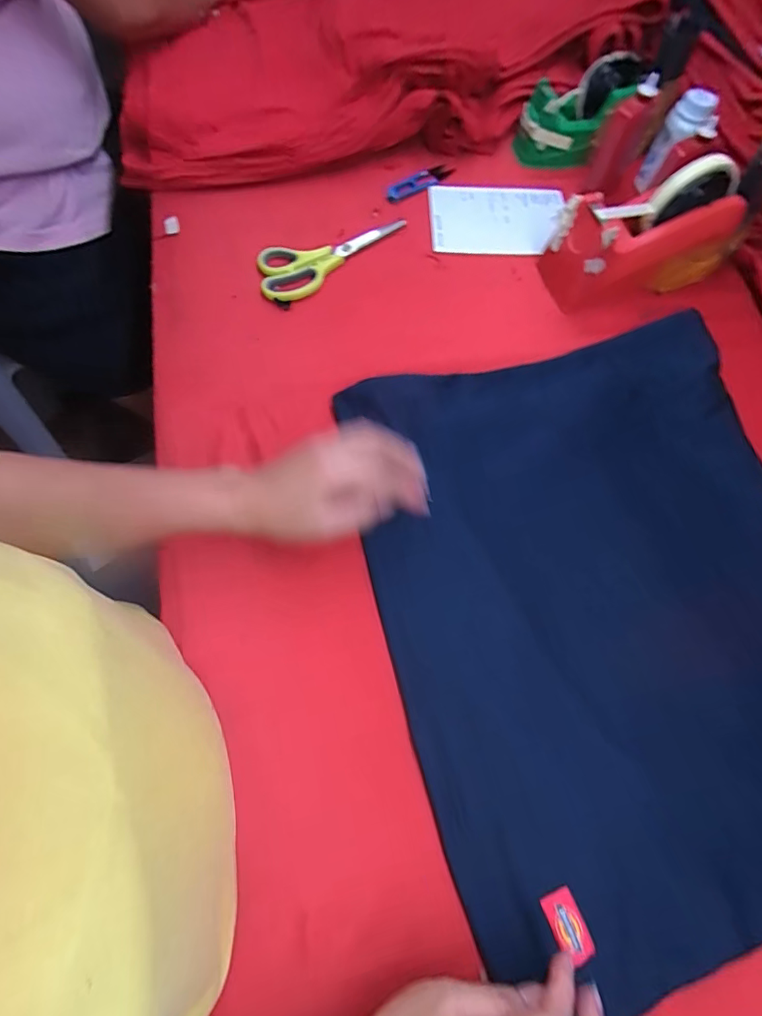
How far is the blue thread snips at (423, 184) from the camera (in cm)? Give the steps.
Edges: (386, 198), (452, 168)
True size across the view ≈ 8.9 cm
Size in the image = √((452 - 386)² + (198 - 168)²) = 72 px
Focal length ≈ 470 px
Distance = focal length · true size / size in the image = 470 · 8.9 / 72 = 58.1 cm
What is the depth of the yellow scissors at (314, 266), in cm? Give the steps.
Edges: (256, 259), (403, 228)
True size across the view ≈ 16.8 cm
Size in the image = √((403 - 256)² + (259 - 228)²) = 150 px
Distance = focal length · true size / size in the image = 470 · 16.8 / 150 = 52.6 cm
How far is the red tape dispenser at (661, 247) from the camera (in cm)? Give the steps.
Edges: (538, 270), (745, 205)
True size across the view ≈ 22.2 cm
Size in the image = √((745 - 538)² + (270 - 205)²) = 217 px
Distance = focal length · true size / size in the image = 470 · 22.2 / 217 = 48.1 cm
